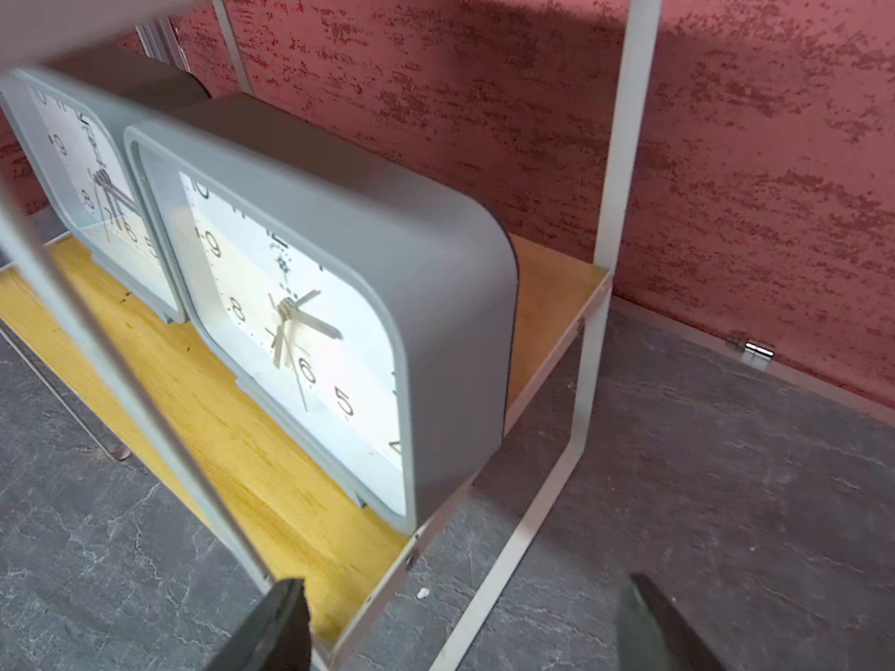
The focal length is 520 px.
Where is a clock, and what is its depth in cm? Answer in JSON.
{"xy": [348, 271], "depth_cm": 11.8}
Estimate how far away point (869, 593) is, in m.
0.309
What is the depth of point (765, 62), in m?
0.337
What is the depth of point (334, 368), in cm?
18.1
